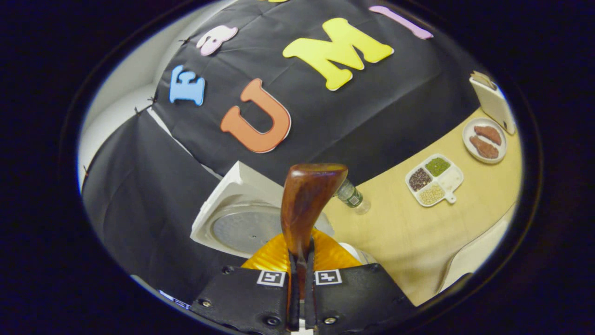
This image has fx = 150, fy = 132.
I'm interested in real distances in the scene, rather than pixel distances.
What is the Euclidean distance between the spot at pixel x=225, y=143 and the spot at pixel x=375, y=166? Around 66.4 centimeters
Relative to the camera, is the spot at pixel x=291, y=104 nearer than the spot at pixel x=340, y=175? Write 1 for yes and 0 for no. 0
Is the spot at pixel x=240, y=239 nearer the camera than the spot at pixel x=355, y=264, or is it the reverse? The spot at pixel x=355, y=264
